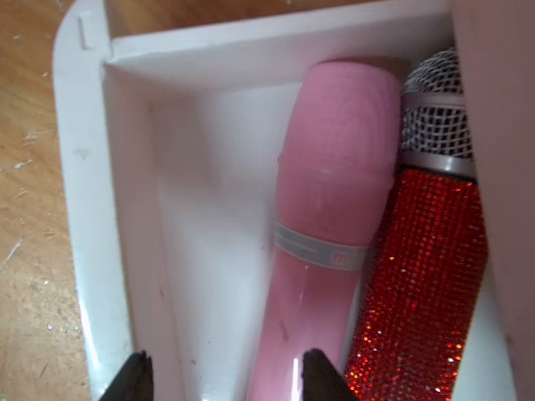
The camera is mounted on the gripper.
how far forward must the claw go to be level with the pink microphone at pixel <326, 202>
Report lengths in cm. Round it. 5 cm
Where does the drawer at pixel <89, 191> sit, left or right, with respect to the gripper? left
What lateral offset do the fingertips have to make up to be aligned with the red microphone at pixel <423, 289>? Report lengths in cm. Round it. 7 cm right
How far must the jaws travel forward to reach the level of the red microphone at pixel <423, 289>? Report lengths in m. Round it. 0.03 m
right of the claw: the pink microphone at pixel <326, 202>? yes
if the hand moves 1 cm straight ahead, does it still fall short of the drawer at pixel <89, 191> yes
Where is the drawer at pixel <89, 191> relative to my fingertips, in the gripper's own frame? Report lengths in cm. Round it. 4 cm left, 4 cm up and 2 cm forward
